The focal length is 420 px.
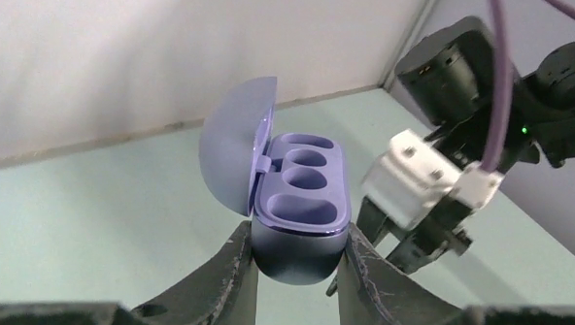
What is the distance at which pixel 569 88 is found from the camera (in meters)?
0.267

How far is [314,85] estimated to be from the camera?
87.6 cm

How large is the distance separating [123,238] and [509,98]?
1.463ft

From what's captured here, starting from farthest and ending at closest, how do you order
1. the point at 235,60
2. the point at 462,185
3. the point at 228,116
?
the point at 235,60 > the point at 462,185 > the point at 228,116

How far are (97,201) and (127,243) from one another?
0.077 m

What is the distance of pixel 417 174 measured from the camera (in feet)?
0.765

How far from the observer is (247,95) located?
0.132 metres

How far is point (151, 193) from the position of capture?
58.0 centimetres

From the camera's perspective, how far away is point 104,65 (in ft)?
1.840

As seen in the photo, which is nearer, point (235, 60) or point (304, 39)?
point (235, 60)

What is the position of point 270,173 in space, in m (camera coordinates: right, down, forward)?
(-0.005, 0.003, 0.123)

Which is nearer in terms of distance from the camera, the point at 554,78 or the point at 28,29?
the point at 554,78

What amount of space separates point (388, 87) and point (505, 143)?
758mm

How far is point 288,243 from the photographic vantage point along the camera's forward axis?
10.8cm

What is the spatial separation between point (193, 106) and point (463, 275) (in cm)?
51.6

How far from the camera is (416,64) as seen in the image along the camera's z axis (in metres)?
0.296

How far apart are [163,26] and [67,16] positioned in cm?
12.0

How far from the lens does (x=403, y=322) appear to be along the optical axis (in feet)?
0.104

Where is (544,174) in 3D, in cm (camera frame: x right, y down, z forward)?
(52.1, 2.4, 81.9)

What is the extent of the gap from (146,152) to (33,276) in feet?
0.766

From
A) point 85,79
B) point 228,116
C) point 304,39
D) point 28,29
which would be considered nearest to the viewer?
point 228,116

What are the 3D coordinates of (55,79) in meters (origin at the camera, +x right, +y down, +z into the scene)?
(-0.287, -0.103, 0.533)

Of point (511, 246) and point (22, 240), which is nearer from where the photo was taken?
point (22, 240)
